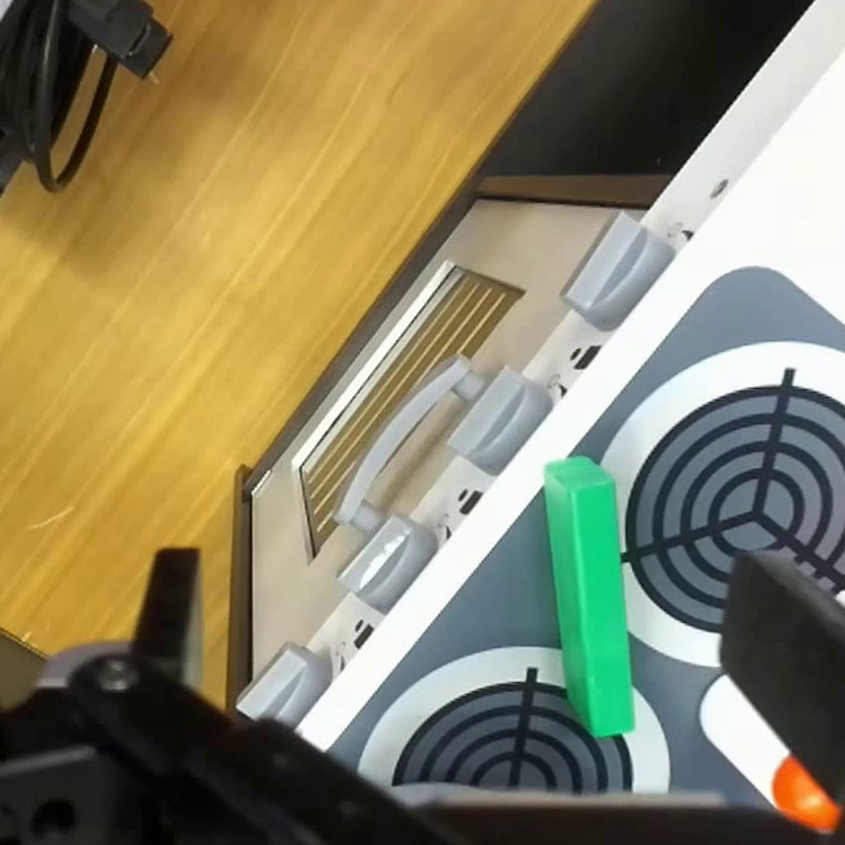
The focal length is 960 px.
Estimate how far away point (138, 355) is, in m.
0.834
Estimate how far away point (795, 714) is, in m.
0.140
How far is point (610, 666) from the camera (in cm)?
32.5
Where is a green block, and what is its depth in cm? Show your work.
Location: (584, 536)
Edges: (576, 457), (605, 735)
Span in the image = sqrt((605 - 576)^2 + (735 - 457)^2) = 280 px
True span ≈ 9.6 cm
Distance from the camera = focal length * true span / span in the image = 960 * 9.6 / 280 = 32.9 cm
